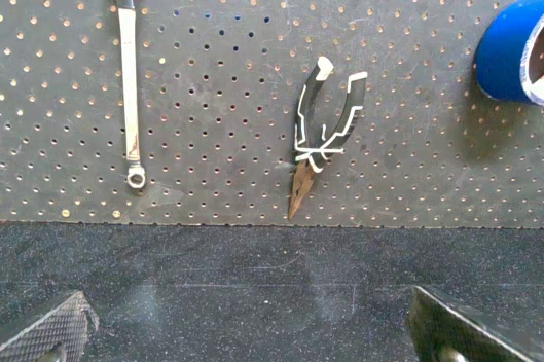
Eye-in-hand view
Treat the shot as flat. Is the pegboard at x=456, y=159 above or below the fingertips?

Above.

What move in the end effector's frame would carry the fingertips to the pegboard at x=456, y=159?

Right by 21.8 cm, then down by 6.1 cm, then forward by 27.9 cm.

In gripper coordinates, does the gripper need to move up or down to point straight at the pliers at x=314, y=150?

Down.

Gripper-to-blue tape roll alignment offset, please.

Right by 21.4 cm, then up by 5.9 cm.

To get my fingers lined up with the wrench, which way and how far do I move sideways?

Left by 11.5 cm.

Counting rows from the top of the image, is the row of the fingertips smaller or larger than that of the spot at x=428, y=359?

Smaller.

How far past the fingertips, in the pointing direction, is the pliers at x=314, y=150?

~24.3 cm.

